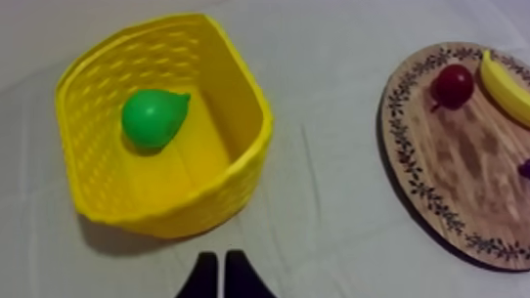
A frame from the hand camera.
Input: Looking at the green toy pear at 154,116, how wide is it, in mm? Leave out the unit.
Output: 72
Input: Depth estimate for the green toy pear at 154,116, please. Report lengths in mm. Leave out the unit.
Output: 428
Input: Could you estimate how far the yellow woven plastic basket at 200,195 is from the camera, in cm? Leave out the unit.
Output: 30.5
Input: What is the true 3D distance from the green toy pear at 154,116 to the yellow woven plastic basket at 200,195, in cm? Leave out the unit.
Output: 16.2
